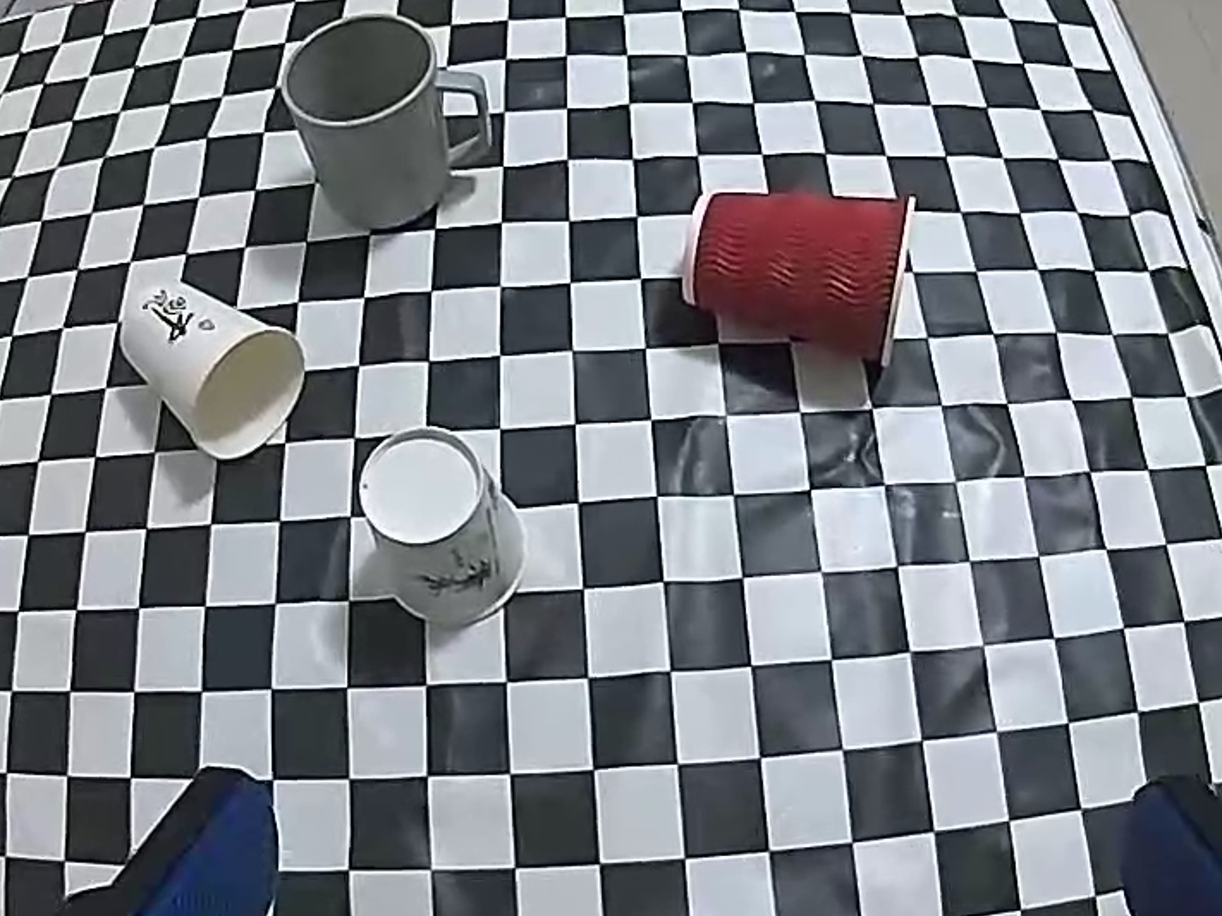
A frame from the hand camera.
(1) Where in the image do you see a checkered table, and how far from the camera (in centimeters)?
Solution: column 875, row 824, 44.8 cm
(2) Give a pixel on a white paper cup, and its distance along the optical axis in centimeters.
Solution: column 213, row 358, 44.8 cm
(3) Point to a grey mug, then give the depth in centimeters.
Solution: column 380, row 117, 47.6 cm
